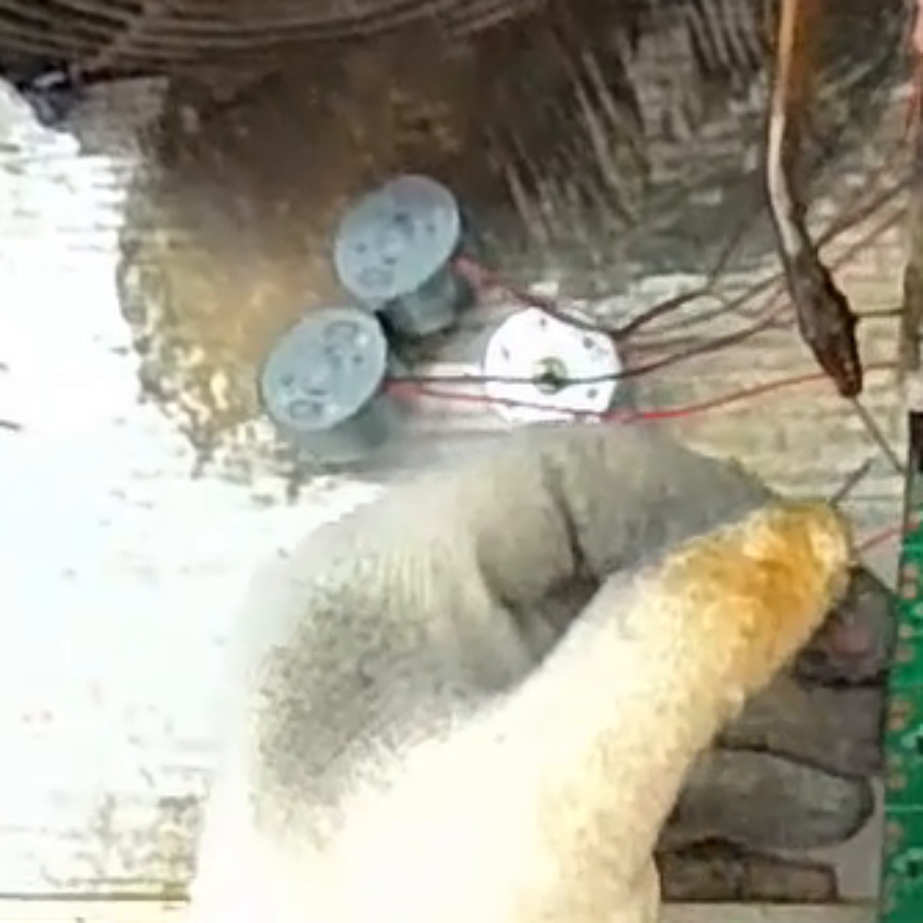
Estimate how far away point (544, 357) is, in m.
0.284
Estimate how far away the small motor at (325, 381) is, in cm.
29.5
